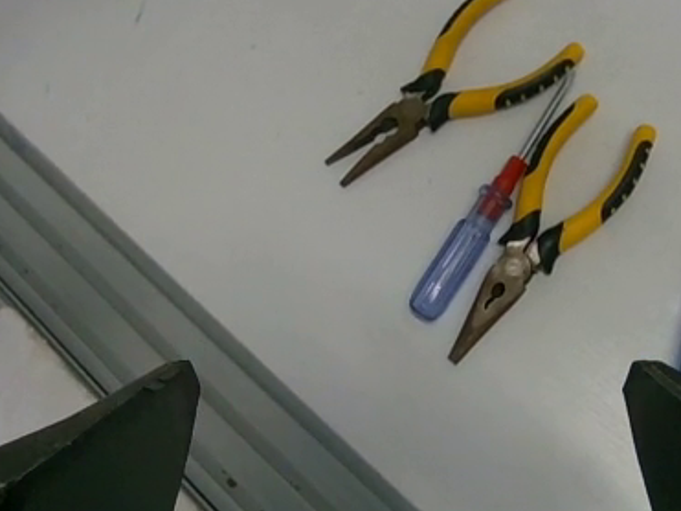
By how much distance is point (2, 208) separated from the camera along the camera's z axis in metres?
0.52

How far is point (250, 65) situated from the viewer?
48.1cm

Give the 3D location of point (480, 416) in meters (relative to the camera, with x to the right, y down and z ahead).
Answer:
(0.074, 0.085, 0.375)

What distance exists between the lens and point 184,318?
1.476 feet

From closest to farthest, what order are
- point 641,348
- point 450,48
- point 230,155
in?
point 641,348, point 450,48, point 230,155

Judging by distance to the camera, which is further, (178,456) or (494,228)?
(494,228)

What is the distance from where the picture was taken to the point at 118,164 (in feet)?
1.62

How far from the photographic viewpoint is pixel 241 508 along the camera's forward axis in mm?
407

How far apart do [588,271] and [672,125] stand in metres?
0.10

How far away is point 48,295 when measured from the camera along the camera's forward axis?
489 millimetres

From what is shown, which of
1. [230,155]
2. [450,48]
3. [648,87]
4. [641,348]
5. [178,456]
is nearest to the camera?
[178,456]

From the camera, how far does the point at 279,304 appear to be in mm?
430

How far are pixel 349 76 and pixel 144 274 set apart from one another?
0.587 ft

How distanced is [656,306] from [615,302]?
2.0 centimetres

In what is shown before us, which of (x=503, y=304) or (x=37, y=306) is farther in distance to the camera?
(x=37, y=306)

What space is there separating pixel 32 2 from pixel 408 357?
1.293 ft

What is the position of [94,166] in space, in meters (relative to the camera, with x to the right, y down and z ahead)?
(-0.162, -0.059, 0.500)

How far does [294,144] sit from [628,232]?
0.679 feet

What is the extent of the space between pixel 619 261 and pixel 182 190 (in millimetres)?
271

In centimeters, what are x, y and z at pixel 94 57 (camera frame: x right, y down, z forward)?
(-17.1, -13.8, 52.5)

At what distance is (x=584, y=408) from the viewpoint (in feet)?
1.17

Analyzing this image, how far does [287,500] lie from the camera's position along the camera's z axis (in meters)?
0.40

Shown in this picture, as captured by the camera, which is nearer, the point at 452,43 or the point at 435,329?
the point at 435,329
